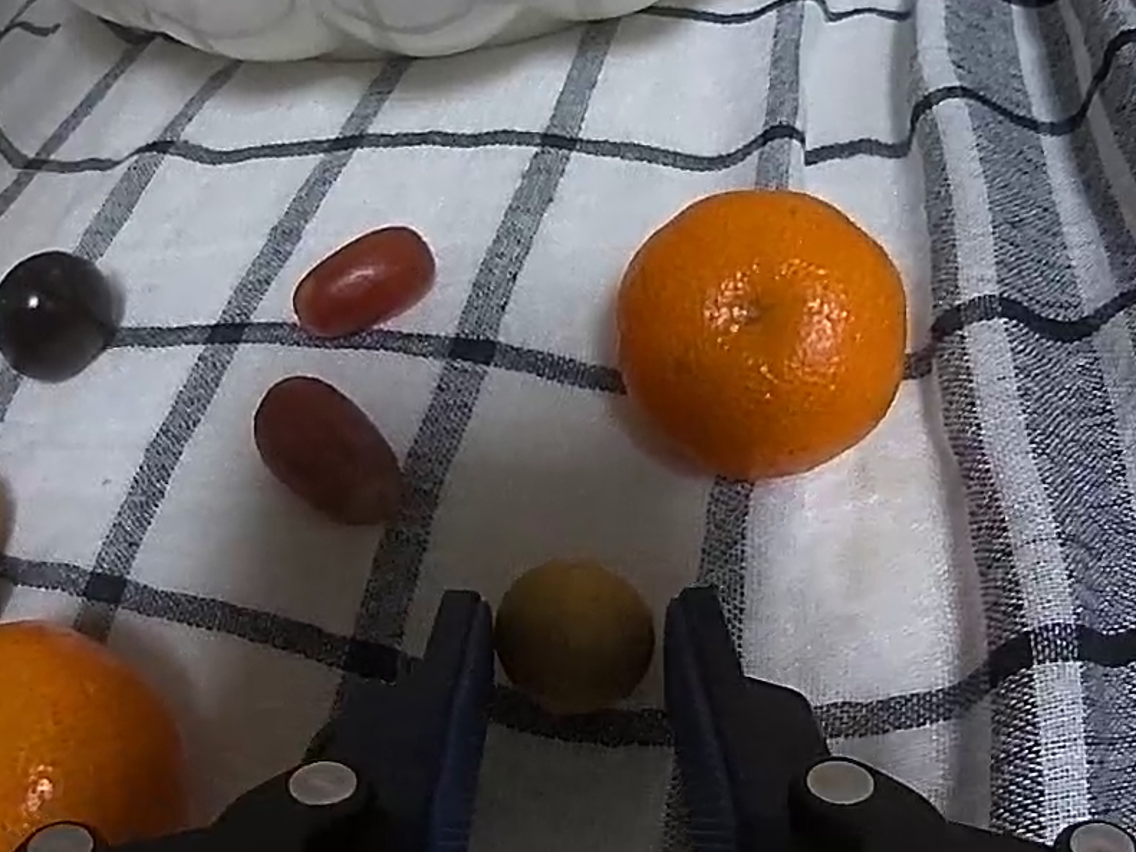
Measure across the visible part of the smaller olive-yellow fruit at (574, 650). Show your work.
Actual span ~ 2.2 cm
Edges: (574, 561), (574, 716)
Span in the image = 716 - 561 = 155 px
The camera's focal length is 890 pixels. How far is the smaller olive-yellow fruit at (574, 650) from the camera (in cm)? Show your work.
Distance from the camera = focal length * actual span / span in the image = 890 * 2.2 / 155 = 12.6 cm
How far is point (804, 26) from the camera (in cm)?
21.8
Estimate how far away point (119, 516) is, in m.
0.153
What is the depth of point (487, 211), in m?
0.192
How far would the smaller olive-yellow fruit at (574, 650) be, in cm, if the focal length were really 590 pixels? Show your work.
Distance from the camera = focal length * actual span / span in the image = 590 * 2.2 / 155 = 8.4 cm
